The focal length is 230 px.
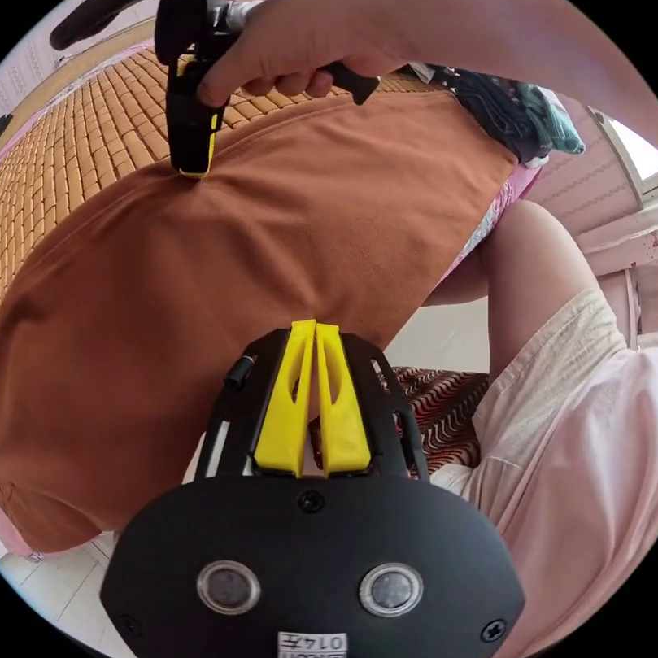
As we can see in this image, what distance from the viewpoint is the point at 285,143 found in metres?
0.199

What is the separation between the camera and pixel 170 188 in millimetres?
161

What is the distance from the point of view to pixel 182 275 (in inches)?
6.21

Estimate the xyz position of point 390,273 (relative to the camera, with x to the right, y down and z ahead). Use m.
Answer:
(0.058, -0.051, 0.207)

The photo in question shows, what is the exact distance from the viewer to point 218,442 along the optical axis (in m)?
0.063

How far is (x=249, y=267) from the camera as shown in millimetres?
176

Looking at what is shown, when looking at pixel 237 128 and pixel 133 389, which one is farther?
pixel 237 128

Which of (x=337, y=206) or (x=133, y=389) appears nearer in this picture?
(x=133, y=389)

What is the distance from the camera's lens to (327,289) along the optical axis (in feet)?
0.630

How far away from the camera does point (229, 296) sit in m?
0.169

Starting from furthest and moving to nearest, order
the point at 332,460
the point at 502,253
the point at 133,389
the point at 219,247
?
1. the point at 502,253
2. the point at 219,247
3. the point at 133,389
4. the point at 332,460

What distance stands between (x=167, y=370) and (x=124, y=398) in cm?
4.3

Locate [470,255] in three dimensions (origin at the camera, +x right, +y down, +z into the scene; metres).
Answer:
(0.301, -0.152, 0.418)

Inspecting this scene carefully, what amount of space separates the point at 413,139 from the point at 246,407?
386 millimetres

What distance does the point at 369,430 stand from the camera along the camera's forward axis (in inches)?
2.78

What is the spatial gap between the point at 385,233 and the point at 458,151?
0.926ft

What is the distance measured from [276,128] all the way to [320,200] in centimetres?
12.2

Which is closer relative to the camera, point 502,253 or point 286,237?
point 286,237

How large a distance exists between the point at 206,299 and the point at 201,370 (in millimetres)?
55

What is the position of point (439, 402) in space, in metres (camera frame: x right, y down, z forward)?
(0.219, 0.145, 0.412)

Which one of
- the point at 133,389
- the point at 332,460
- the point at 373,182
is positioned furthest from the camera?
the point at 373,182

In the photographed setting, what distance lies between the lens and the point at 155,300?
14.8 centimetres

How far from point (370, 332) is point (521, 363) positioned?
0.718 feet
